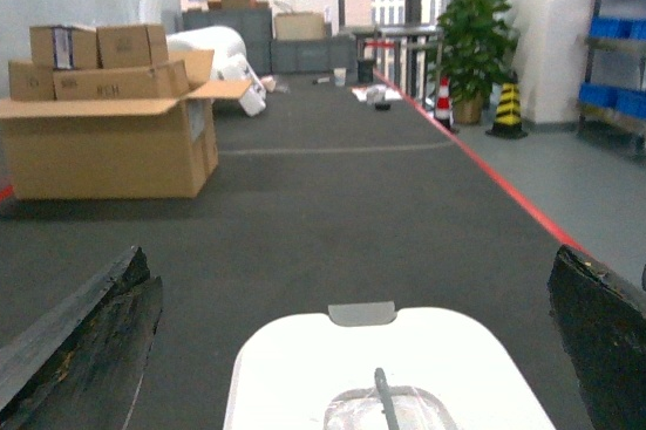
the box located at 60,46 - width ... 10 centimeters.
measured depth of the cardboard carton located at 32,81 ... 112 centimeters.
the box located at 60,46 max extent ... 15 centimeters.
